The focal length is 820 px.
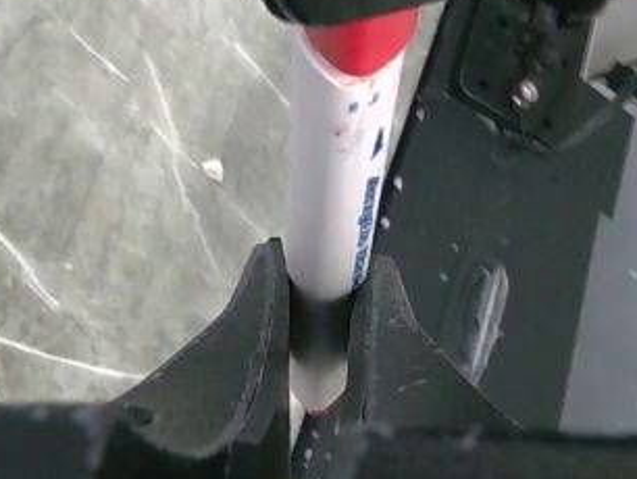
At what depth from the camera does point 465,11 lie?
40.4 centimetres

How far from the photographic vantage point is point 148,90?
1.088 ft

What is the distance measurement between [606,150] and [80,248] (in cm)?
27.4

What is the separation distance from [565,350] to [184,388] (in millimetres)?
329

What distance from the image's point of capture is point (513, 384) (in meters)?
0.372

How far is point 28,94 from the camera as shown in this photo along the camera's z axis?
1.021 feet

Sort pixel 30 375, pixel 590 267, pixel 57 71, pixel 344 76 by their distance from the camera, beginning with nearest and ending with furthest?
pixel 344 76 → pixel 30 375 → pixel 57 71 → pixel 590 267

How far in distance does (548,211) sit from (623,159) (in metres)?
0.065

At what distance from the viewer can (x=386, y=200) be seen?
1.202 ft

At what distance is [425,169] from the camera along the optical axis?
0.377 meters

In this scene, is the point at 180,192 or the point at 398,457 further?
the point at 180,192

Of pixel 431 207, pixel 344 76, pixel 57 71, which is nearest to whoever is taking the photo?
pixel 344 76

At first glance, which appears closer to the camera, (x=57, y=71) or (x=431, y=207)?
(x=57, y=71)

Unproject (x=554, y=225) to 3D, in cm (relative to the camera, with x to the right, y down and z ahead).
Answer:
(11.8, -0.7, 40.0)

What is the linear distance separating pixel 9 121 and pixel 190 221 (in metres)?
0.077

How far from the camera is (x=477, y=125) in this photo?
1.290ft

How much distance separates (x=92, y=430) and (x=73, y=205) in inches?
11.27

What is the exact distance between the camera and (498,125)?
0.399 meters

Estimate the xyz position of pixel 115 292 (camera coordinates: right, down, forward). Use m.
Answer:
(-0.075, 0.019, 0.312)

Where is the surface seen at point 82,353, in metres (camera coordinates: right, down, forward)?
(-0.084, 0.040, 0.303)

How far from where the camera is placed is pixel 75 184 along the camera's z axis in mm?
313

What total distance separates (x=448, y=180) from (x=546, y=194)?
0.187 ft

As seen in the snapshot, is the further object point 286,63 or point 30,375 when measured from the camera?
point 286,63
